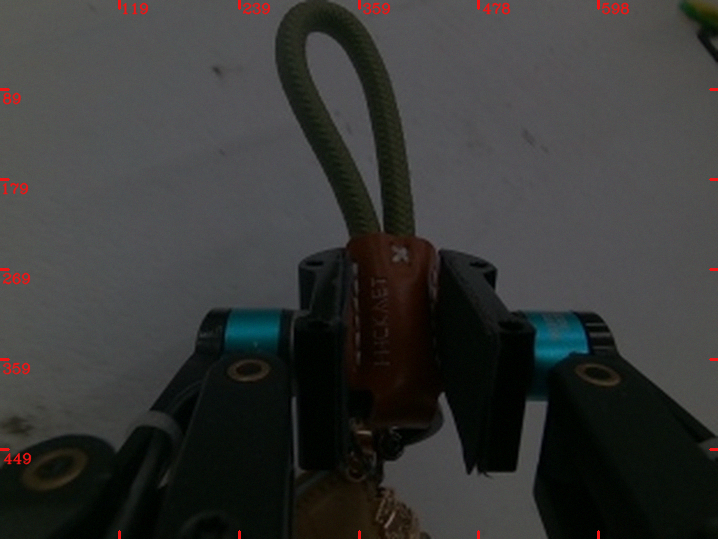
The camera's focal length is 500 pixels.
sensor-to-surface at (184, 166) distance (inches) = 7
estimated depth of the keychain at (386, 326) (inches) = 4
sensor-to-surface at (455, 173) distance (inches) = 9
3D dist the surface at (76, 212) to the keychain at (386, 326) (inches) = 5
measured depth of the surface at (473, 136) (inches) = 9
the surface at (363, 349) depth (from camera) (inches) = 4
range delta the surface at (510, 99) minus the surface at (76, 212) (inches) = 4
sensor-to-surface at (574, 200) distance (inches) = 9
